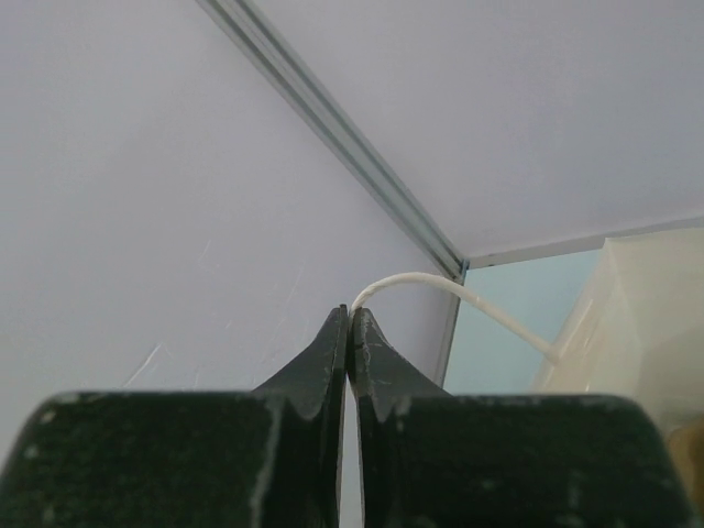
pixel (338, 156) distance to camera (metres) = 0.520
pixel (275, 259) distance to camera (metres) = 0.438
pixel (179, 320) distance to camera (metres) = 0.358
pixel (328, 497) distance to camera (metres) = 0.067
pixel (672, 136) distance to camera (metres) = 0.410
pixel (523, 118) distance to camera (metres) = 0.441
